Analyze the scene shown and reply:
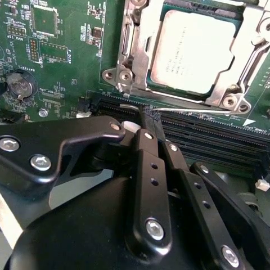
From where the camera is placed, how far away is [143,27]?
0.406 feet

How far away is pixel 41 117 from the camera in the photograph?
0.189m

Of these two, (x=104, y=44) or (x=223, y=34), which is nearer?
(x=223, y=34)

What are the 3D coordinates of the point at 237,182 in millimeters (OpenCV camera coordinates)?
(86, 40, 188)

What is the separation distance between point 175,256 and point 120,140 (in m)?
0.059

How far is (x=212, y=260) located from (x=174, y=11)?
113mm

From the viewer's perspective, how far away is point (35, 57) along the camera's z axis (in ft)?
0.507

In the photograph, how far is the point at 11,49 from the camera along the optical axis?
0.154 m

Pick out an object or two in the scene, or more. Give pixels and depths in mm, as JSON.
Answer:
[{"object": "cpu cover", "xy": [265, 33], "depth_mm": 118}, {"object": "green motherboard", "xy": [57, 67], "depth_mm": 157}]

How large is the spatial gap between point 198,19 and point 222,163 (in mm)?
113

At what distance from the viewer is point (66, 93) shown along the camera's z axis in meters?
0.169

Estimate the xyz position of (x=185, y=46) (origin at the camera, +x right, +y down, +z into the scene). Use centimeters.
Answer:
(2.9, -5.0, 12.6)

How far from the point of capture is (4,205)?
65mm

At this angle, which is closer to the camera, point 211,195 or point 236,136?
point 211,195

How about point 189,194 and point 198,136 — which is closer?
point 189,194

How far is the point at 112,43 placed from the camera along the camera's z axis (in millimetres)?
140

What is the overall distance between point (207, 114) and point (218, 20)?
0.064 meters

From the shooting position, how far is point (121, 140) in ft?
0.369
